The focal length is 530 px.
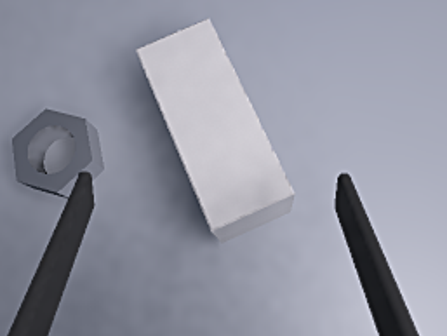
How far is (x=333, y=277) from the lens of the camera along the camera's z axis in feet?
0.849

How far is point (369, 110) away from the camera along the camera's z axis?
275 mm

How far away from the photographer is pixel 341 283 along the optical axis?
0.258 metres

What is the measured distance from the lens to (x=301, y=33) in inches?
11.31

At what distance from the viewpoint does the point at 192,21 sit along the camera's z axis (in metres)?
0.295

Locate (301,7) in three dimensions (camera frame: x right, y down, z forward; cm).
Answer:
(4.4, -9.0, 29.1)

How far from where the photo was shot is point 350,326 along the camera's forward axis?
25.4 centimetres

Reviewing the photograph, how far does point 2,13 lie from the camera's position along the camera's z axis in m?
0.306

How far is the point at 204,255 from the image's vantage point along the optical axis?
266 millimetres

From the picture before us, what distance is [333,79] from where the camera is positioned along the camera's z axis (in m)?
0.280

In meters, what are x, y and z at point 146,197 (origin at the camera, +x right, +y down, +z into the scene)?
(-0.039, 0.014, 0.275)
